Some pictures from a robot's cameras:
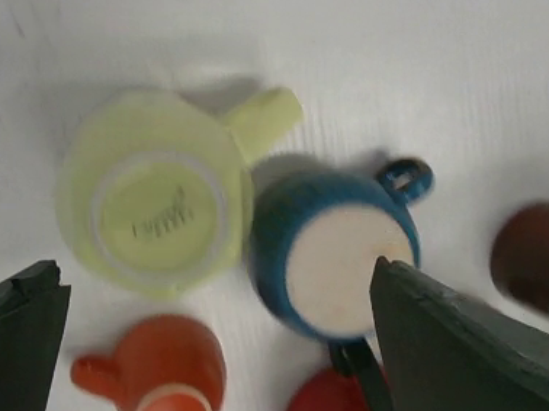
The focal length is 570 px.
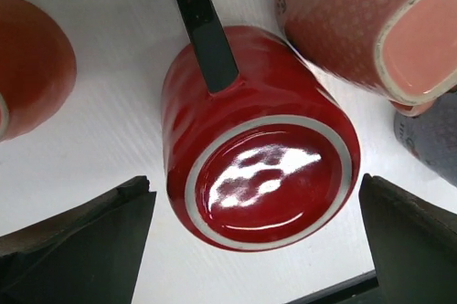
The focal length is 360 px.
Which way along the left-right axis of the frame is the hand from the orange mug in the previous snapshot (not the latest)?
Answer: right
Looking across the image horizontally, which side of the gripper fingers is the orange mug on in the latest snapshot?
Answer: right
